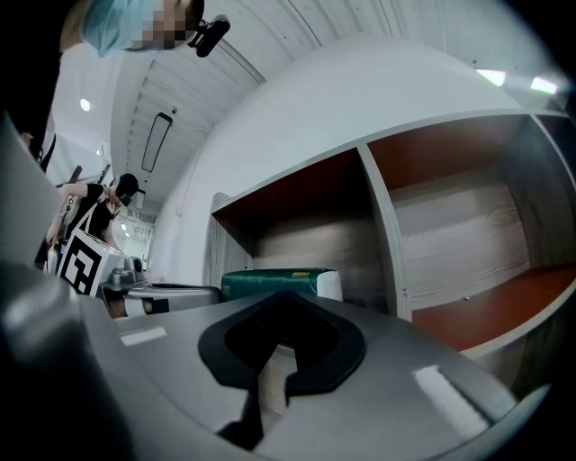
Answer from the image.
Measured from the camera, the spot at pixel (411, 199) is 18.8 cm away.
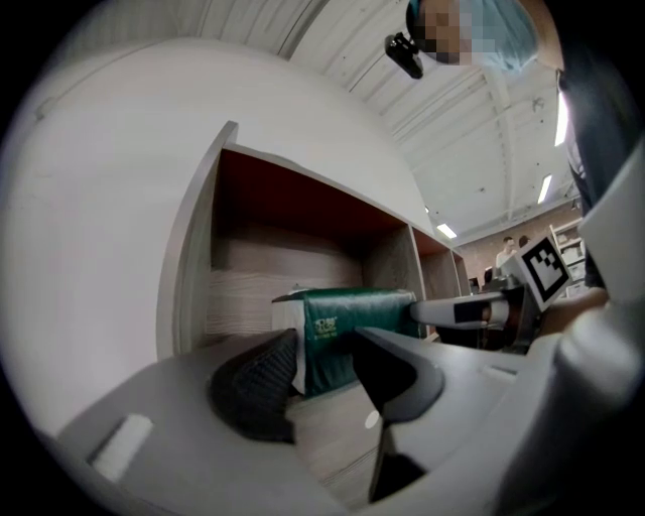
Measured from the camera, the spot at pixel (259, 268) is 23.2 cm away.
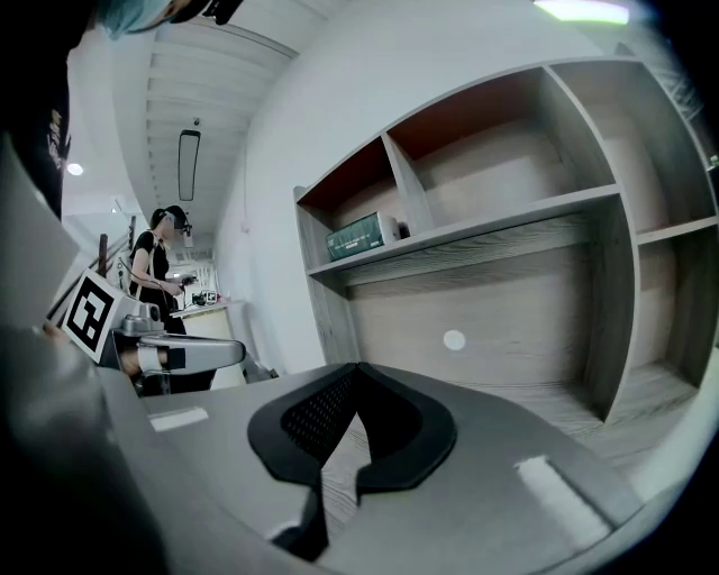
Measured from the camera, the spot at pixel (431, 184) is 33.4 cm away.
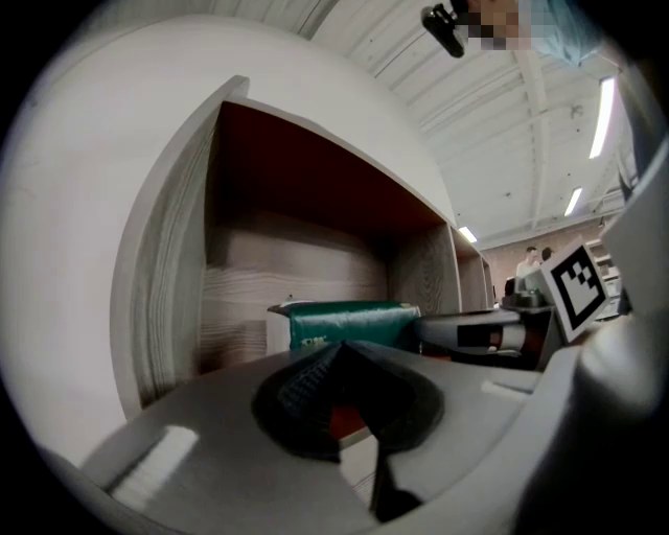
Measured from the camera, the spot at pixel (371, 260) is 29.8 cm away.
